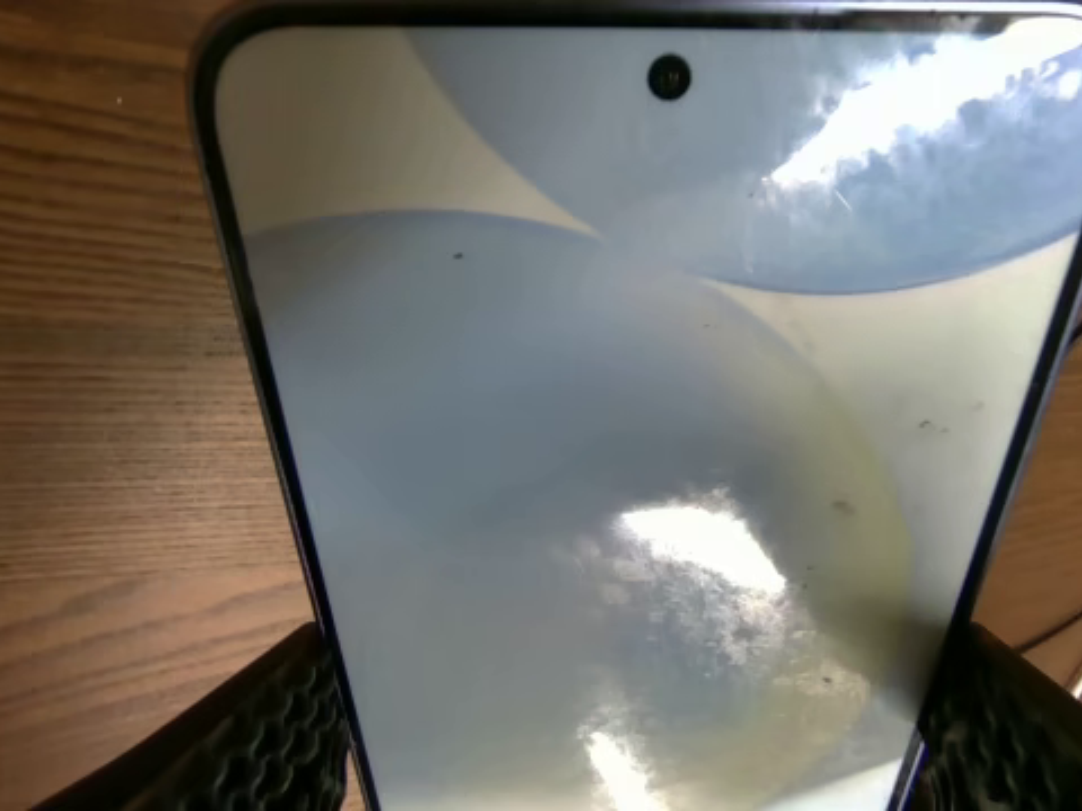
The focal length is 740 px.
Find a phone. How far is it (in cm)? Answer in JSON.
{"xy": [661, 251], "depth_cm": 6.4}
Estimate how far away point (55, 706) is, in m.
0.25
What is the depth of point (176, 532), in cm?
23.6
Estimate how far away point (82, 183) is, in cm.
18.0
